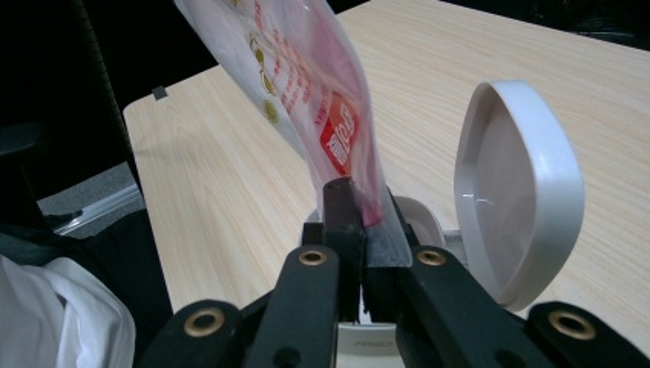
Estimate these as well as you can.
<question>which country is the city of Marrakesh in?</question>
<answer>Marrakesh is in Morocco.</answer>
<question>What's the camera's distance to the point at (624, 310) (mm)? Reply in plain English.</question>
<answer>Estimated at 219 mm.</answer>
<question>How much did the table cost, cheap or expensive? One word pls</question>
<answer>Unknown</answer>
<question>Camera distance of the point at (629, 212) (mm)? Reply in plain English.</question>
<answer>Approximately 265 mm.</answer>
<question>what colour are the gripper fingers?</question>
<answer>Black</answer>
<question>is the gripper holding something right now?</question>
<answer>Yes, a plastic package</answer>
